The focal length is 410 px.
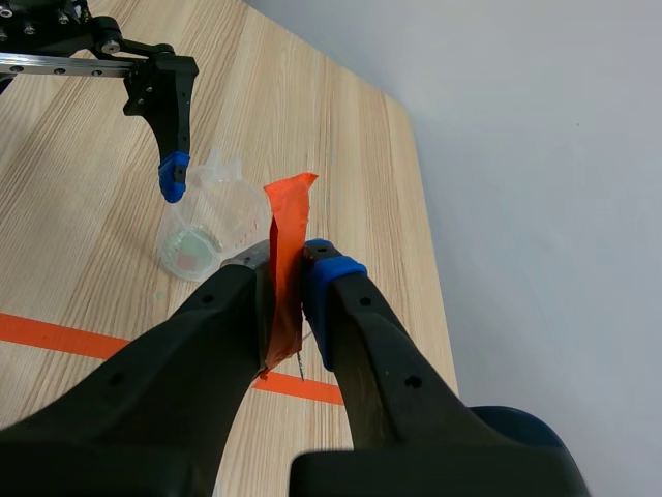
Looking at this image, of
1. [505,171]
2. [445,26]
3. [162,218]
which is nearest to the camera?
[162,218]

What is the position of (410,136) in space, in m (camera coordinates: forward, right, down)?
(0.857, 0.155, -0.232)

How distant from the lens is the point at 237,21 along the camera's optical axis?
2.259 feet

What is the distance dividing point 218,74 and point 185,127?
0.392 meters

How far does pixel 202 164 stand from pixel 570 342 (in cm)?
95.7

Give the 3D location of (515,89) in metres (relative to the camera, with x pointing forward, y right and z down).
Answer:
(0.781, 0.347, -0.304)

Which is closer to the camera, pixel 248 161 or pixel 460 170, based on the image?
pixel 248 161

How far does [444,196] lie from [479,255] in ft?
0.570

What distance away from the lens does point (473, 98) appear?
82.7 centimetres

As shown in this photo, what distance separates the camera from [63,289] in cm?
33.6

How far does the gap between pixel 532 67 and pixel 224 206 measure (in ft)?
2.082

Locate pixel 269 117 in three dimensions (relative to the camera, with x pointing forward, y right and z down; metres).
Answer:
(0.611, -0.102, -0.194)

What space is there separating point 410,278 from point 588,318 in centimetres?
58.6

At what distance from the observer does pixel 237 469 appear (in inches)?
13.66

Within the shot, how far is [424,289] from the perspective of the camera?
0.629 metres

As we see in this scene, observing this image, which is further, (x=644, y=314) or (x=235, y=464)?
(x=644, y=314)

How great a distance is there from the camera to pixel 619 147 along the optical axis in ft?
2.452

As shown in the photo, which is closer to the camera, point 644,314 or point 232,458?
point 232,458

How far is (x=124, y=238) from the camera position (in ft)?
1.275

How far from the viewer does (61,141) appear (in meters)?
0.399

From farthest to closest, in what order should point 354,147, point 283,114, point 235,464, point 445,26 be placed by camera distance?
point 445,26, point 354,147, point 283,114, point 235,464

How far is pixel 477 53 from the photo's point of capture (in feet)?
2.559

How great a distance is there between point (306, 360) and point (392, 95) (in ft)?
2.183
